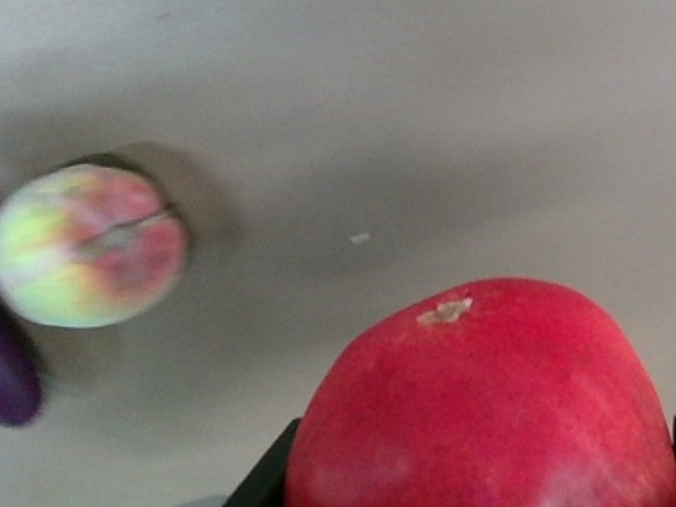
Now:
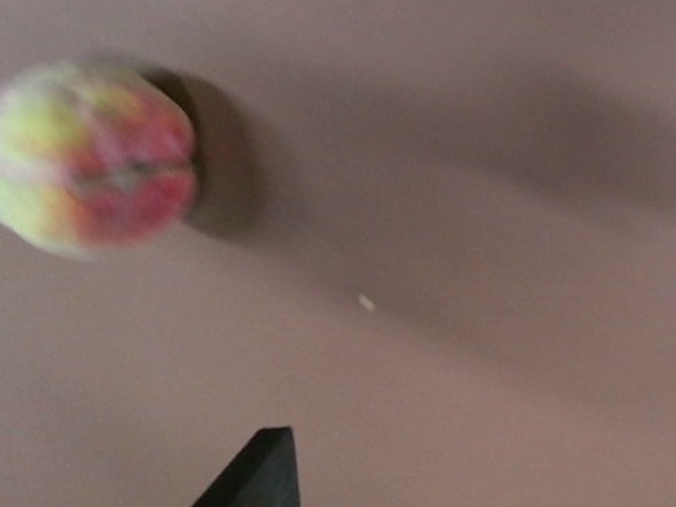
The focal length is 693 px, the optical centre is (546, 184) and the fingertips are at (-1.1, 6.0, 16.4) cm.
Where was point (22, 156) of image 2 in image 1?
[26, 253]
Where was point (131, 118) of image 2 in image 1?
[96, 192]
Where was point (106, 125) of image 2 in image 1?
[78, 203]
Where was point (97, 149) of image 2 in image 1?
[80, 221]
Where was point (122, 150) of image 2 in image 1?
[102, 217]
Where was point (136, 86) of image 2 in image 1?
[87, 169]
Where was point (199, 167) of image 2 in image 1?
[173, 210]
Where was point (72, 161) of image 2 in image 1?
[66, 237]
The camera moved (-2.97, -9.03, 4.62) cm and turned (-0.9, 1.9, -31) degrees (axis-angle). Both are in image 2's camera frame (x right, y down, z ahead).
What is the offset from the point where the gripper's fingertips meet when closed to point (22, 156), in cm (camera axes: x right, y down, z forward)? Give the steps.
Match in image 1: (26, 253)
Lens distortion: small
Corrected for the turn = (26, 253) rotated by (0.9, -1.9, 31) degrees = (32, -47)
Shift in y = -47 − 156 = -203 px
Pixels from centre = -47 − 184 = -231 px
Depth = (focal length × move down − pixels from centre × move ahead) ÷ shift = (693 × (-9.03) − (-231) × 4.62) ÷ (-203) = (-6257.79 − (-1067.22)) ÷ (-203) = -5190.57 ÷ (-203) = 25.6 cm
Right of the camera ≈ -19.6 cm
Down from the camera ≈ -1.1 cm
From the fingertips = (right, down, depth) − fingertips = (-19.6, -1.1, 25.6) − (-1.1, 6.0, 16.4) = (-18.5, -7.1, 9.2) cm
Between the fingers? no
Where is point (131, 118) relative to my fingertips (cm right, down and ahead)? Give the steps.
Match in image 1: (96, 192)
Lens distortion: small
Corrected for the turn = (96, 192) rotated by (0.9, -1.9, 31) degrees = (127, -63)
Shift in y = -63 − 118 = -181 px
Pixels from centre = -63 − 184 = -247 px
Depth = (focal length × move down − pixels from centre × move ahead) ÷ shift = (693 × (-9.03) − (-247) × 4.62) ÷ (-181) = (-6257.79 − (-1141.14)) ÷ (-181) = -5116.65 ÷ (-181) = 28.3 cm
Right of the camera ≈ -17.2 cm
Down from the camera ≈ -2.7 cm
From the fingertips = (right, down, depth) − fingertips = (-17.2, -2.7, 28.3) − (-1.1, 6.0, 16.4) = (-16.1, -8.7, 11.9) cm
Between the fingers? no
